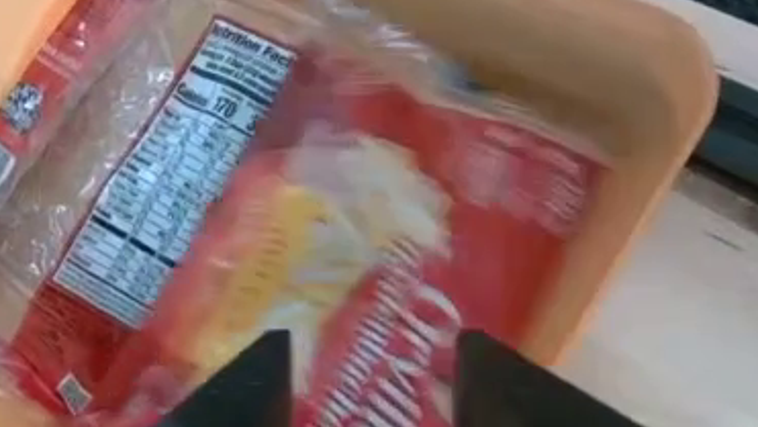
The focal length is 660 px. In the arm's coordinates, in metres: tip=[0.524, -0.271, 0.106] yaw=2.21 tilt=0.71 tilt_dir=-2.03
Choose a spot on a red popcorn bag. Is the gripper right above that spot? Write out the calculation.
Red popcorn bag: pixel (397, 356)
Where the gripper would land: (457, 384)
Offset right in the picture ≈ -0.016 m
Offset up in the picture ≈ 0.008 m
Picture right, in the arm's axes = (cos(yaw), sin(yaw)) = (cos(2.21), sin(2.21)) = (-0.597, 0.803)
Picture up, in the arm's axes = (-sin(yaw), cos(yaw)) = (-0.803, -0.597)
Move = offset right * picture right + offset up * picture up = -0.016 * (-0.597, 0.803) + 0.008 * (-0.803, -0.597) = (0.003, -0.018) m
New position = tip + move = (0.524, -0.271) + (0.003, -0.018) = (0.527, -0.289) m
Distance to move = sqrt(0.003^2 + (-0.018)^2) = 0.018 m
Lined up (within 0.02 m)? 0.018 < 0.02, so yes
